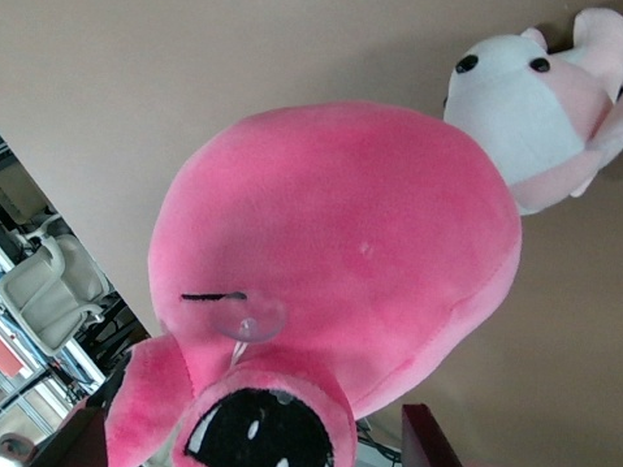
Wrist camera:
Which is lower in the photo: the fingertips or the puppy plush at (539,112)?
The fingertips.
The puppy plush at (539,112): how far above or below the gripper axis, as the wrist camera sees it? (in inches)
4.5 inches up.
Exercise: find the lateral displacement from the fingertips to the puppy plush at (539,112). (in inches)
6.2 inches to the right.
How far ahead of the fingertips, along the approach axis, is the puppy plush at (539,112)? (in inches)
5.5 inches.
